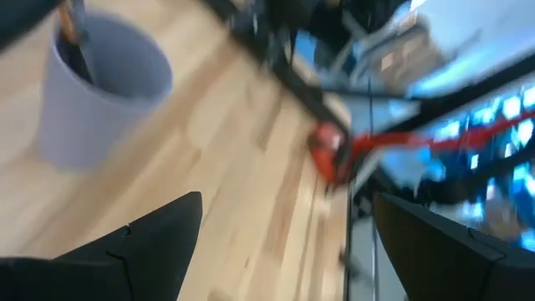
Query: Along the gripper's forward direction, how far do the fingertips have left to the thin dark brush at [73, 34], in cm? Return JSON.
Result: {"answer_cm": 8.8}
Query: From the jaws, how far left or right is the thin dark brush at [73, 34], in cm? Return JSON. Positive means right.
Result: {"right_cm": -13.4}
